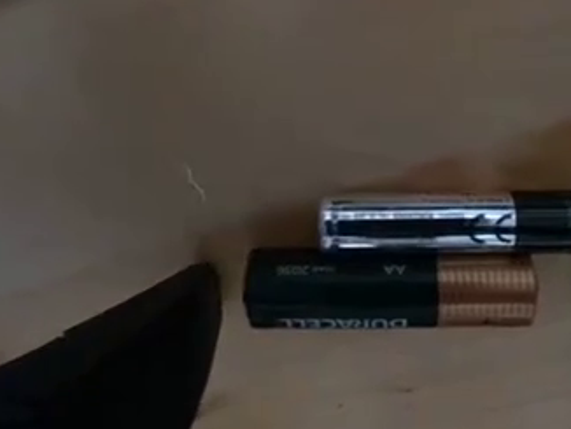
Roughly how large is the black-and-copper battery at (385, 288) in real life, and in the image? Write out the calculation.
True size ≈ 4.5 cm
Opposite edges: (246, 288), (538, 288)
Size in pixels = 538 − 246 = 292 px
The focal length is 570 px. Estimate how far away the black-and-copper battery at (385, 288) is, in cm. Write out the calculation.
Depth = focal length × true size / size in pixels = 570 × 4.5 / 292 = 8.8 cm
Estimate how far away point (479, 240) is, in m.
0.085
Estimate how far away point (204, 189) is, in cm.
9.2
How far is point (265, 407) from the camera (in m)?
0.123
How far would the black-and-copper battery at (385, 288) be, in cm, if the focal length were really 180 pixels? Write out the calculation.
Depth = focal length × true size / size in pixels = 180 × 4.5 / 292 = 2.8 cm
